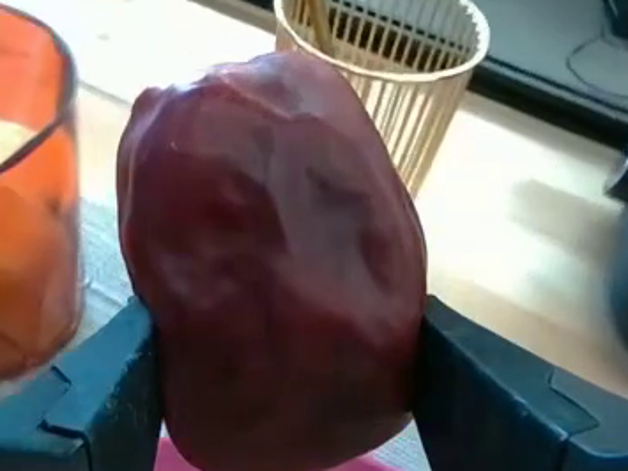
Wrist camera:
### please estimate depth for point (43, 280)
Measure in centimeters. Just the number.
17.7

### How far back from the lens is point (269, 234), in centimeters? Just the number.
9.1

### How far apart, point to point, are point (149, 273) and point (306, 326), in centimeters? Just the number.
2.8

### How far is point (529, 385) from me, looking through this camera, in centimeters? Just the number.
7.4

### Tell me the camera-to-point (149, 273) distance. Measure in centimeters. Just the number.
9.4

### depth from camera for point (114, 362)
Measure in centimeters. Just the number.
7.3

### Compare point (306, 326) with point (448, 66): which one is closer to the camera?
point (306, 326)

